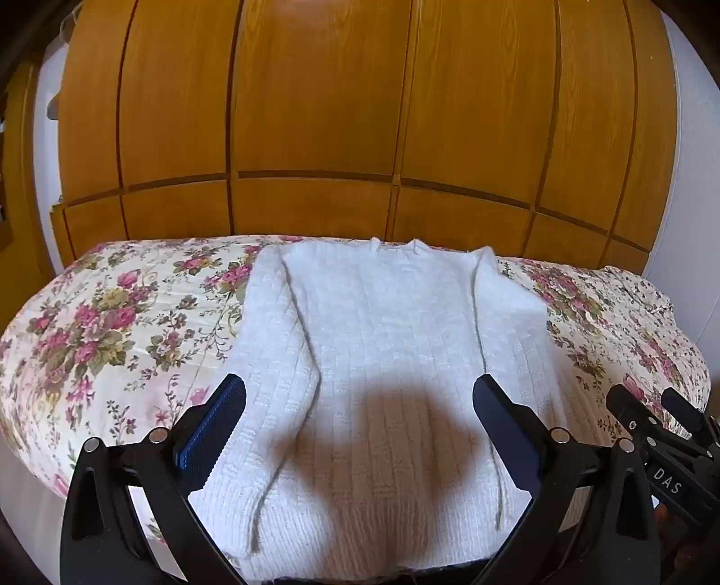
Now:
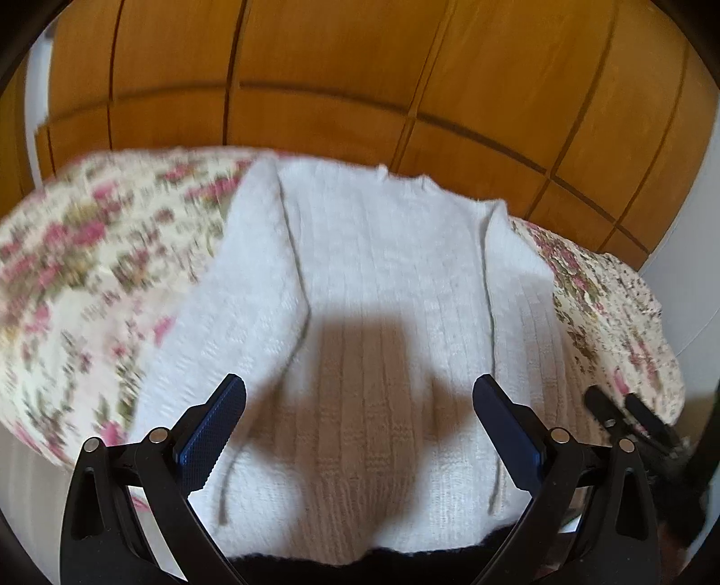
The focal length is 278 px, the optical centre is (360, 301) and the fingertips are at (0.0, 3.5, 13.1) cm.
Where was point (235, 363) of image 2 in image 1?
[262, 422]
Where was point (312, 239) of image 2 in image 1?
[318, 316]
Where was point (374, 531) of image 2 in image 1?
[387, 550]
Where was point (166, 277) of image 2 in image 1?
[197, 356]
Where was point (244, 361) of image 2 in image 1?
[268, 419]
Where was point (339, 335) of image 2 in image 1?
[346, 393]
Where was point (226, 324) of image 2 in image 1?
[252, 392]
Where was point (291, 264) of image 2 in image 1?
[301, 339]
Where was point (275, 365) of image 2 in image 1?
[294, 420]
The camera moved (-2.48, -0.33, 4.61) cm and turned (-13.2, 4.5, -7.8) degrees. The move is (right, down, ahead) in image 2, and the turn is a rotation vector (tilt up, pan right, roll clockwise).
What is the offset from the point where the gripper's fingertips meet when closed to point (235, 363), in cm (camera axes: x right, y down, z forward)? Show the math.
In image 1: (262, 422)
Lens distortion: too large to triangulate
Depth by eye ≈ 17.6 cm
Right of the camera ≈ -8.7 cm
Down from the camera ≈ 4.3 cm
Offset = (right, down, depth) − fingertips = (-8.7, 4.3, 17.6) − (0.0, 3.5, 13.1) = (-8.7, 0.8, 4.5) cm
Between the fingers? no
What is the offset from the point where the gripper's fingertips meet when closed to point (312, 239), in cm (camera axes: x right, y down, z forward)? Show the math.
In image 1: (318, 316)
Lens distortion: too large to triangulate
Depth by eye ≈ 30.5 cm
Right of the camera ≈ -5.4 cm
Down from the camera ≈ -7.0 cm
Offset = (right, down, depth) − fingertips = (-5.4, -7.0, 30.5) − (0.0, 3.5, 13.1) = (-5.4, -10.5, 17.4) cm
Between the fingers? no
